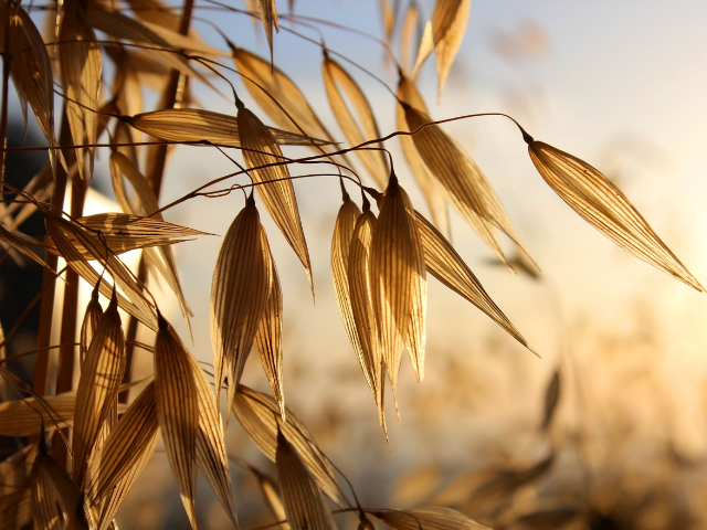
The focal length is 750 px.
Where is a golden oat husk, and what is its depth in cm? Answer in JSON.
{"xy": [399, 282], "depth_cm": 7.9}
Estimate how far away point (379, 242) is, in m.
0.08
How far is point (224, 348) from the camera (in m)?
0.08
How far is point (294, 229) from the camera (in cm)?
8.5
